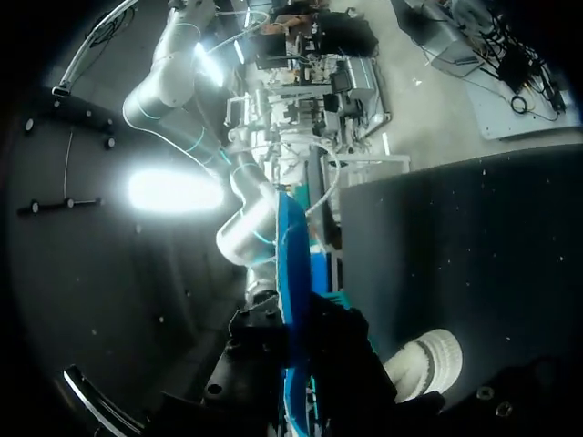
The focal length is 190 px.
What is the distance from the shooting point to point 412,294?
231 mm

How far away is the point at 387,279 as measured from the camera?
1.057 ft

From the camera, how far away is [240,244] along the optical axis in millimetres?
379

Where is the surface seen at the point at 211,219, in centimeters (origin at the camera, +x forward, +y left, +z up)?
(445.3, 210.9, 11.4)

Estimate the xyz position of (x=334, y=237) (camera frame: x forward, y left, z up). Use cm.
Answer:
(131.3, -26.1, -8.8)

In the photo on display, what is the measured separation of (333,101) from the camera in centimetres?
186.0

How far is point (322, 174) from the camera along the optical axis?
1.23 metres

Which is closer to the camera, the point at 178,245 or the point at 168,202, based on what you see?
the point at 168,202

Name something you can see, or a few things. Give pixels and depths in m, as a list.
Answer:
- shoe [428,359]: 0.119 m

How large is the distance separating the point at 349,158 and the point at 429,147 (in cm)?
57.1

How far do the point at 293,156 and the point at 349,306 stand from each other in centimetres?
500.1

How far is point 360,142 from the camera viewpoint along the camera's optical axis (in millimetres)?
2191

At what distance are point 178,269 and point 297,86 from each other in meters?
3.28

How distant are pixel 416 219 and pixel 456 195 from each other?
85 millimetres

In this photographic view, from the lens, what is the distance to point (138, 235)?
80.33 inches

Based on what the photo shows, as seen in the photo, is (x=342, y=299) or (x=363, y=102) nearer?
(x=342, y=299)

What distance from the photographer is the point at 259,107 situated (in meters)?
1.50

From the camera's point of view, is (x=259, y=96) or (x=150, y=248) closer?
(x=259, y=96)
